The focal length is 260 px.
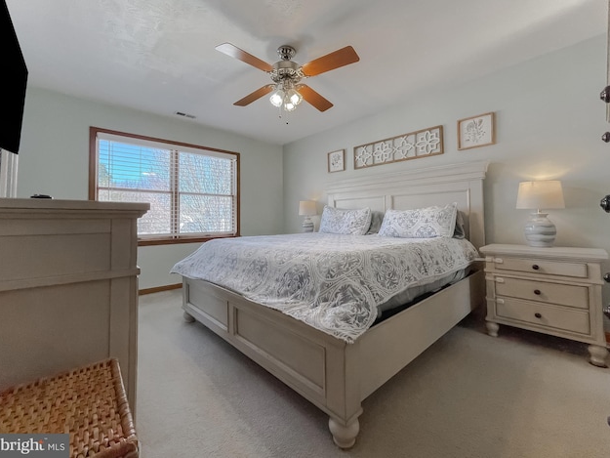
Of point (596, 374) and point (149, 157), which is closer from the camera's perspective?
point (596, 374)

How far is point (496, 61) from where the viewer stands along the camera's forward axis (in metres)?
2.50

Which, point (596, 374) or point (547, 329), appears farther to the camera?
point (547, 329)

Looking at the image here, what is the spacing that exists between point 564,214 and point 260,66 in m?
2.96

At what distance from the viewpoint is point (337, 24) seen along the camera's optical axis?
2017 millimetres

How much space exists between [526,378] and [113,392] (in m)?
2.25

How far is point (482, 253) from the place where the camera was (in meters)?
2.46

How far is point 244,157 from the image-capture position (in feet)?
15.6

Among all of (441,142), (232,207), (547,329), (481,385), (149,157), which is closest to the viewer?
(481,385)

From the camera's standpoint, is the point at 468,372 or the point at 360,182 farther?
the point at 360,182

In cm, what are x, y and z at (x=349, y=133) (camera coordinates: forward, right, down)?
(409, 71, -151)

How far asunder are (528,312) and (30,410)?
9.52ft

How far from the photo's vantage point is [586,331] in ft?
6.13

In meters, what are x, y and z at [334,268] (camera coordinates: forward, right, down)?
(1.41, 0.16, 0.21)

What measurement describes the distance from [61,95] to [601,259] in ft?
17.9

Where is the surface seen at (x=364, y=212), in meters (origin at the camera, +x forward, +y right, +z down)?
(3.36, 0.77, -0.21)

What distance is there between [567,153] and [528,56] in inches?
39.0

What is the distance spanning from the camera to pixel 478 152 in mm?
2846

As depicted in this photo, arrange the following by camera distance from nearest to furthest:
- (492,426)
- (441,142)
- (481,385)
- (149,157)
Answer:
(492,426) < (481,385) < (441,142) < (149,157)

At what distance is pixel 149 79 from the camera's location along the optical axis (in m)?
2.81

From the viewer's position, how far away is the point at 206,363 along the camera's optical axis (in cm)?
193

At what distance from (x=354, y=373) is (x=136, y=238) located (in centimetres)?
109

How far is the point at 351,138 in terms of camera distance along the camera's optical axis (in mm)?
4067
